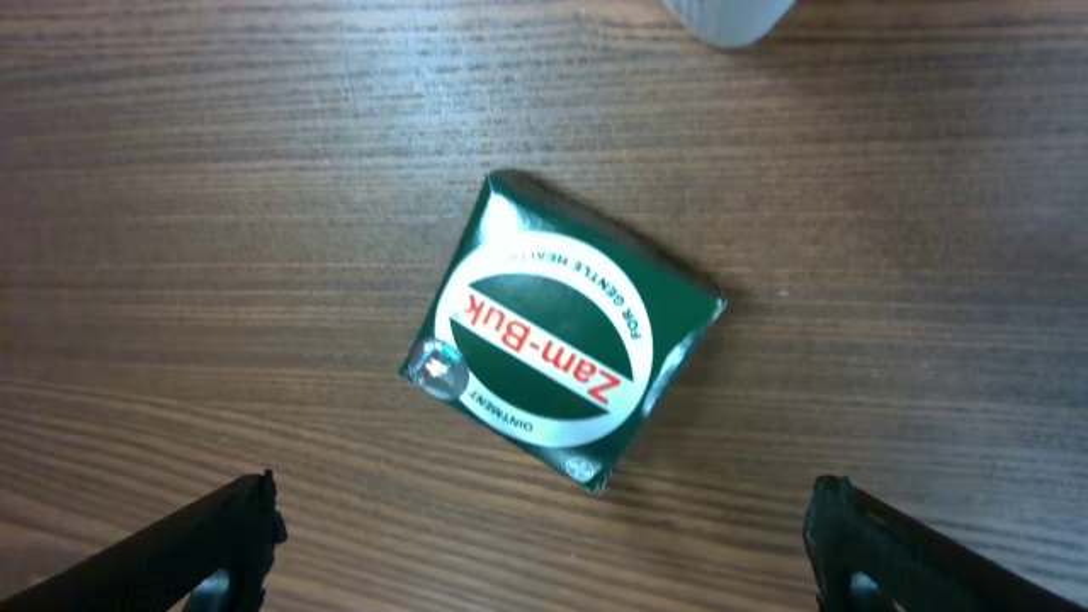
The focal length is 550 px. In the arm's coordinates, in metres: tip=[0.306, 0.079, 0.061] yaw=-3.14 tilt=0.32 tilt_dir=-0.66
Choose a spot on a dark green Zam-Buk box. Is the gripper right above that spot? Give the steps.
Dark green Zam-Buk box: pixel (568, 322)
Going straight down, the gripper lands at: (586, 400)
Offset right in the image ≈ -0.005 m
Offset up in the image ≈ 0.019 m
Image right, in the arm's axes = (cos(yaw), sin(yaw)) = (cos(-3.14), sin(-3.14)) = (-1.000, -0.002)
Image up, in the arm's axes = (-sin(yaw), cos(yaw)) = (0.002, -1.000)
Move = offset right × image right + offset up × image up = -0.005 × (-1.000, -0.002) + 0.019 × (0.002, -1.000) = (0.005, -0.019) m
Target = tip + move = (0.306, 0.079) + (0.005, -0.019) = (0.311, 0.060) m
Distance to move = √(0.005² + (-0.019)²) = 0.01965 m
Lined up (within 0.02 m)? 0.01965 < 0.02, so yes
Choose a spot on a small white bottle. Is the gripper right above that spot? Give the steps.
Small white bottle: pixel (731, 24)
Going straight down, the gripper lands at: (586, 400)
Offset right in the image ≈ 0.028 m
Offset up in the image ≈ 0.089 m
Image right, in the arm's axes = (cos(yaw), sin(yaw)) = (cos(-3.14), sin(-3.14)) = (-1.000, -0.002)
Image up, in the arm's axes = (-sin(yaw), cos(yaw)) = (0.002, -1.000)
Move = offset right × image right + offset up × image up = 0.028 × (-1.000, -0.002) + 0.089 × (0.002, -1.000) = (-0.028, -0.089) m
Target = tip + move = (0.306, 0.079) + (-0.028, -0.089) = (0.278, -0.010) m
Distance to move = √((-0.028)² + (-0.089)²) = 0.093 m
Lined up (within 0.02 m)? 0.093 ≥ 0.02, so no
